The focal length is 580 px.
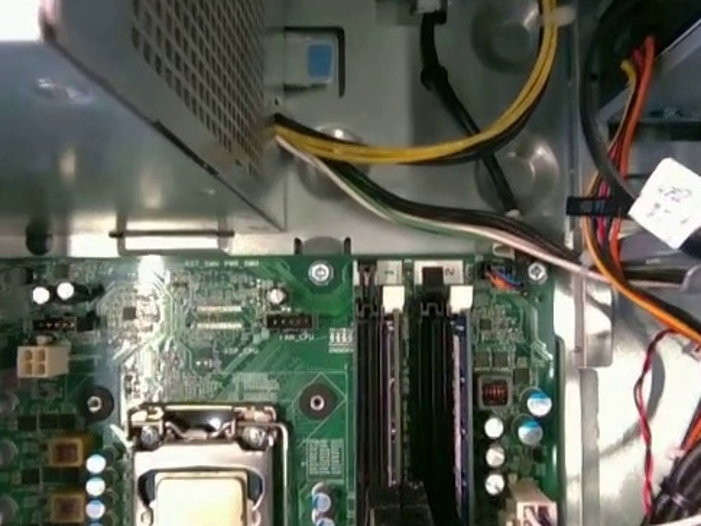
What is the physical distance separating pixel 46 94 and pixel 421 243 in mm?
145

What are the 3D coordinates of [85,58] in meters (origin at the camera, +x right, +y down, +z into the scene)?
(-0.028, -0.021, 0.061)

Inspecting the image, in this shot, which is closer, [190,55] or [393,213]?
[190,55]

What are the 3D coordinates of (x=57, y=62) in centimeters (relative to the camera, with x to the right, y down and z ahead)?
(-3.0, -2.0, 5.9)

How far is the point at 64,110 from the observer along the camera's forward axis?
0.07 meters

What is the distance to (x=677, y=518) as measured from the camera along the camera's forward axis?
13.0 centimetres

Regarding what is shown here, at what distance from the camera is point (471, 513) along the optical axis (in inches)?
6.89

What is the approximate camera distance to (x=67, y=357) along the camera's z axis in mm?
193

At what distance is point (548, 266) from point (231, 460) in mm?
122

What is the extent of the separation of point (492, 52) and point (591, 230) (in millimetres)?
79

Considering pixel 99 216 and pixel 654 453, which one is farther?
pixel 654 453

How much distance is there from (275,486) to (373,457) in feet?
0.11

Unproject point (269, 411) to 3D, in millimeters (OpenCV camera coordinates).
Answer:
(-27, 49, 188)

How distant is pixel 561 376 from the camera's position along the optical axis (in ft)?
0.64

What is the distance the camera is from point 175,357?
193mm

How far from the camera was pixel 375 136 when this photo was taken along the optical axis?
20.7cm

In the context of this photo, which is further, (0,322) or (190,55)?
(0,322)

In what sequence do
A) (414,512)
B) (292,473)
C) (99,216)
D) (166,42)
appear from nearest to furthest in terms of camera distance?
(166,42) → (414,512) → (99,216) → (292,473)

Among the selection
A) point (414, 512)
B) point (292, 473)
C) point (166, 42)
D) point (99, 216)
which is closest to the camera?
point (166, 42)

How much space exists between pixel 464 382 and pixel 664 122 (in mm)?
116

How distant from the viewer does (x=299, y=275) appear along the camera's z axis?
0.636 ft

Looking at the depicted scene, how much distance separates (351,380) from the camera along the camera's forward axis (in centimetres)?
18.9

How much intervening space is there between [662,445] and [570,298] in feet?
0.21
